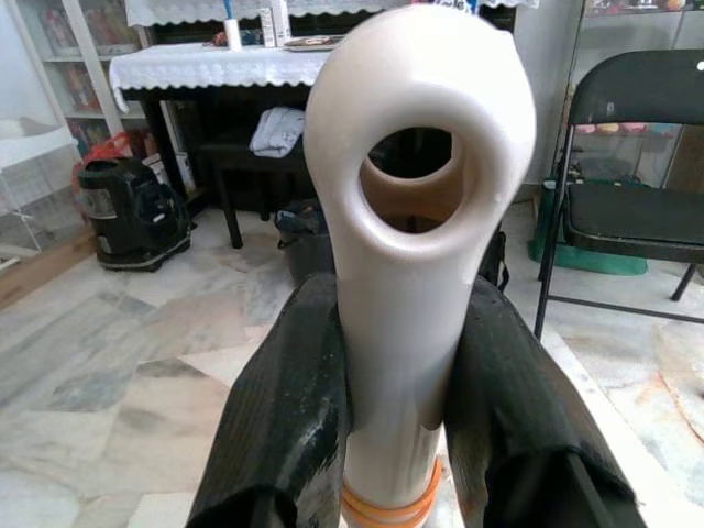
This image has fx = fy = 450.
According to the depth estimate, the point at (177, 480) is 36.4 inches from the camera.
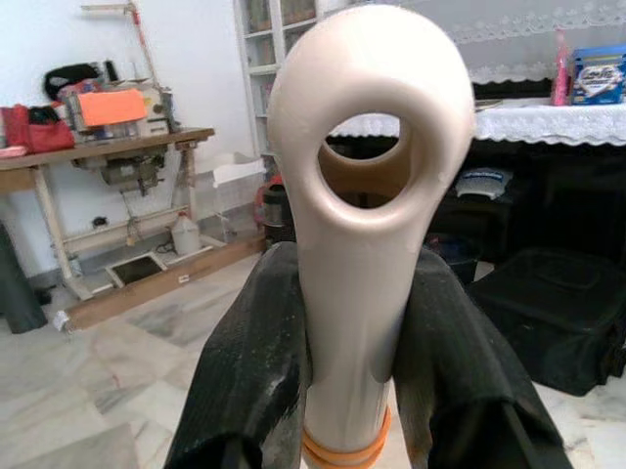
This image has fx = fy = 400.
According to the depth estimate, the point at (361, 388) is 3.2 inches from the camera.
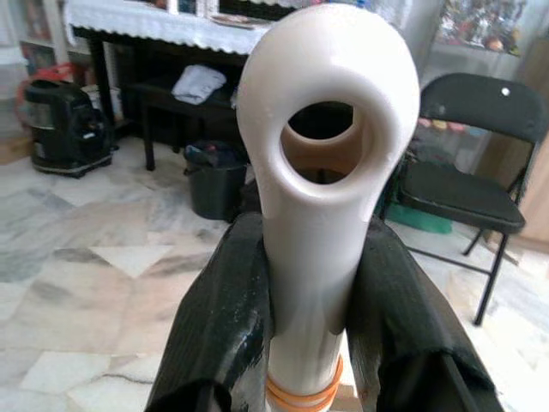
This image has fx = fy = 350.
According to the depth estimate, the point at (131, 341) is 36.2 inches from the camera.
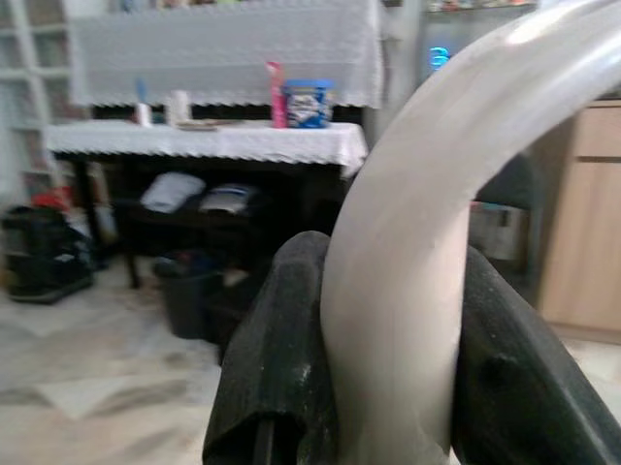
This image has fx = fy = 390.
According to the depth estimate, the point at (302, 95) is 51.4 inches from the camera.
